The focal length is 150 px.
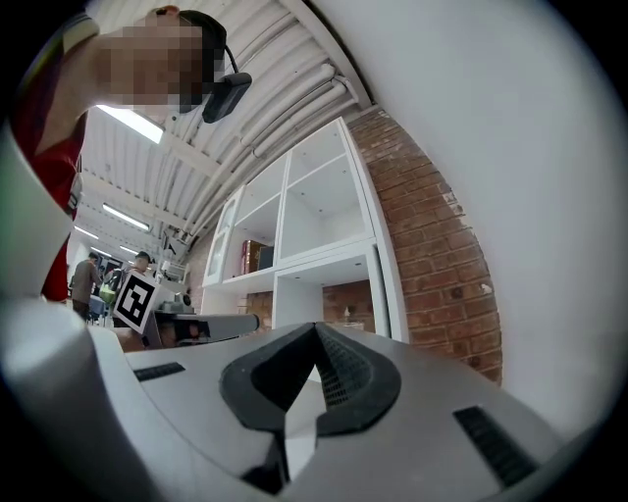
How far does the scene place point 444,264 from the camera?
0.42 meters

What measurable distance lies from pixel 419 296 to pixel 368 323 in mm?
207

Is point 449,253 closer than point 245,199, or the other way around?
point 449,253

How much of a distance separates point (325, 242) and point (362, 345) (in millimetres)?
599

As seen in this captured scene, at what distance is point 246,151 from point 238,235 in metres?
1.26

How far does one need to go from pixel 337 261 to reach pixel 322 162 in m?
0.67

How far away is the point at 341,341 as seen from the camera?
76 millimetres

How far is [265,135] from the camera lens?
1.35 metres

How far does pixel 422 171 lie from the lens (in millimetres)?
566

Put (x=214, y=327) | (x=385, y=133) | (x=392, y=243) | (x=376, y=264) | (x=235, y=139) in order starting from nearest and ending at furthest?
1. (x=214, y=327)
2. (x=376, y=264)
3. (x=392, y=243)
4. (x=385, y=133)
5. (x=235, y=139)

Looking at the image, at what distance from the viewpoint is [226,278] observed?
66.0 cm

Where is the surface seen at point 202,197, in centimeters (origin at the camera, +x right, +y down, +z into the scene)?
(-154.1, -68.2, 169.1)

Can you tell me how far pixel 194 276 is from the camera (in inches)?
86.54

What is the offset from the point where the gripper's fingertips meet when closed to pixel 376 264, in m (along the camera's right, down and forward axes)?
(0.119, -0.022, 0.154)

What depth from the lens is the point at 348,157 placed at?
0.41m

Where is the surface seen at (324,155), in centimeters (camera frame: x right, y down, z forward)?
(4.7, -48.9, 71.5)

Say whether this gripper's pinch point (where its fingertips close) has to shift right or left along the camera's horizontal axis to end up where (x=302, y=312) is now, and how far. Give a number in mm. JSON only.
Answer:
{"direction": "left", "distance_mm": 33}

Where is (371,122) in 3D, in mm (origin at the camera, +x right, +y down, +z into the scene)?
(428, -959, 896)

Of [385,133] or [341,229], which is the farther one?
[385,133]

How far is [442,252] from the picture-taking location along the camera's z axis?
436 millimetres

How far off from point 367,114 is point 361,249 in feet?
4.46

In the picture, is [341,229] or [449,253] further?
[341,229]

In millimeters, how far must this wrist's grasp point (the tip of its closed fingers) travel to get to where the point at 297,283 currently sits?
372

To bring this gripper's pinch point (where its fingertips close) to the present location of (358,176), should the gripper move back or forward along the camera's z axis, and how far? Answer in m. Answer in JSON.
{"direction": "forward", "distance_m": 0.257}

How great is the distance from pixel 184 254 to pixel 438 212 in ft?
15.70

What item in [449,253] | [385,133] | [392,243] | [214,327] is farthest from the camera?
[385,133]

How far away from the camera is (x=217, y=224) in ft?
7.38
